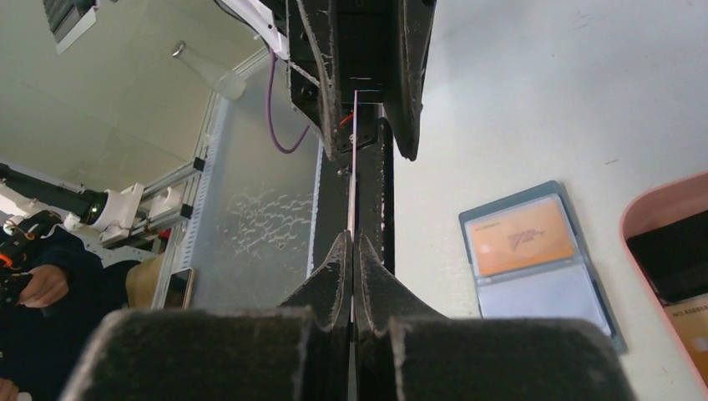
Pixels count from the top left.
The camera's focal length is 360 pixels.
The span of the orange card along its longest direction is 8.7 centimetres.
In reality, the orange card is 5.6 centimetres wide.
